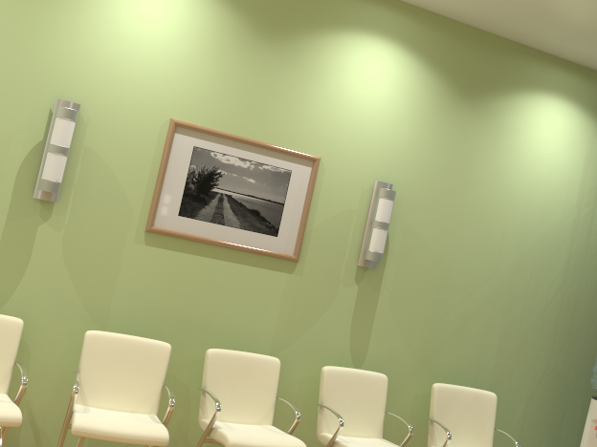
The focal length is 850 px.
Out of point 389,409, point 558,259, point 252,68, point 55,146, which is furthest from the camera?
point 558,259

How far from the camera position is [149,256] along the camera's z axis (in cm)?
515

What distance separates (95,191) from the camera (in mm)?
5019

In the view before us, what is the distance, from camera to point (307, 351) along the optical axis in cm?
554

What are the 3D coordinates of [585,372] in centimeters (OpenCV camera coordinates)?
(217, 113, 635)

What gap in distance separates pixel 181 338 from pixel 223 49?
5.90 feet

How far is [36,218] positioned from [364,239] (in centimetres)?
205

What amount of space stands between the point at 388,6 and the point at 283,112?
105 centimetres

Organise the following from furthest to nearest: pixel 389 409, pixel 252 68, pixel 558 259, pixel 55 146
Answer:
1. pixel 558 259
2. pixel 389 409
3. pixel 252 68
4. pixel 55 146

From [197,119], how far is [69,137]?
784 millimetres

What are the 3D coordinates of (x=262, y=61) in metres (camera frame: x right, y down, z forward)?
(-0.23, -1.02, 5.34)

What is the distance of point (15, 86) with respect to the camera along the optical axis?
190 inches

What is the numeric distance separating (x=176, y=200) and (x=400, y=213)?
5.02ft

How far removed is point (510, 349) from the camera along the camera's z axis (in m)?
6.10

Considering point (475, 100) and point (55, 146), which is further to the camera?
point (475, 100)

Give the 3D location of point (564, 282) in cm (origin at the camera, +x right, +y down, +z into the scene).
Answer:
(199, 44, 625)

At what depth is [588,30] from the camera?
539 cm

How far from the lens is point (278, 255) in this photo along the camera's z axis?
17.8 feet

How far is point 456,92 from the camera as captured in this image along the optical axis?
5.84 metres

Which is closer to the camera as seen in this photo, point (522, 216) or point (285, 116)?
point (285, 116)

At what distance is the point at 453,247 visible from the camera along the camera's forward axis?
5.89 metres

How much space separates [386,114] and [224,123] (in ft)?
3.68

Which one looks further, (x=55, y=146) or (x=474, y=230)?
(x=474, y=230)
